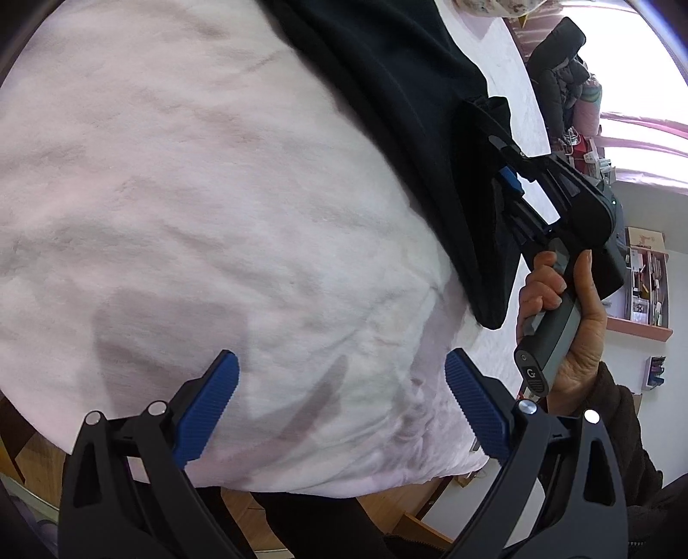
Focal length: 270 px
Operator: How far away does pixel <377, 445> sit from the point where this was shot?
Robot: 260mm
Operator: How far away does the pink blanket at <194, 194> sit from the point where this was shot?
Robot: 119mm
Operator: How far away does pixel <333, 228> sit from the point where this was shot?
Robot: 178mm
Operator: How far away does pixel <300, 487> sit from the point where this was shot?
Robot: 191mm
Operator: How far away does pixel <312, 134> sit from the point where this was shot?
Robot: 156mm
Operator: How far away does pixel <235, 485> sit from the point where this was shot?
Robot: 151mm
